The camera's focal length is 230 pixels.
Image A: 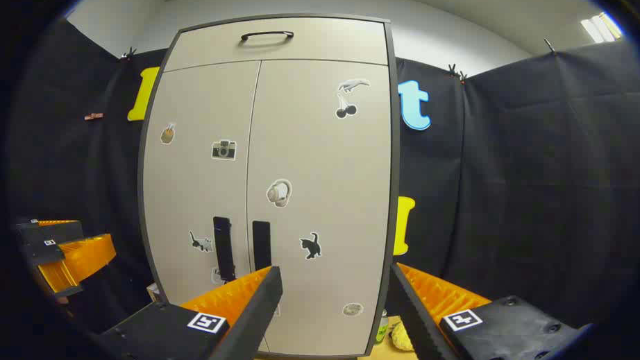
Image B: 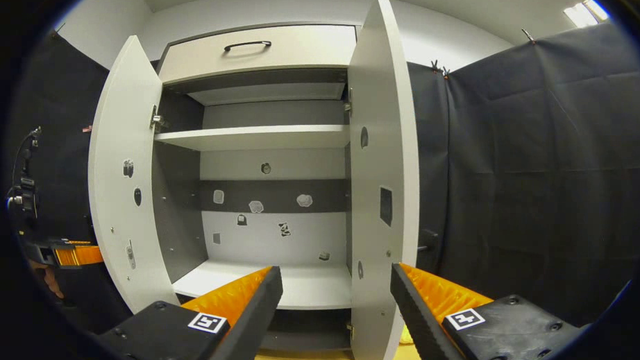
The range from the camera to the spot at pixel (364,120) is 0.20 meters.
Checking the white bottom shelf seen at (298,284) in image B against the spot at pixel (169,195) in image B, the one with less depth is the spot at pixel (169,195) in image B.
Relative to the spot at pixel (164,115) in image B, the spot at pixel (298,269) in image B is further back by 0.16 meters.
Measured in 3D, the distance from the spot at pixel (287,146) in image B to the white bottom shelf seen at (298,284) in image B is 0.30 meters.
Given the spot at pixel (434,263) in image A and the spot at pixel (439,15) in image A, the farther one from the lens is the spot at pixel (439,15) in image A.
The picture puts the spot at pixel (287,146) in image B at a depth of 0.42 meters.
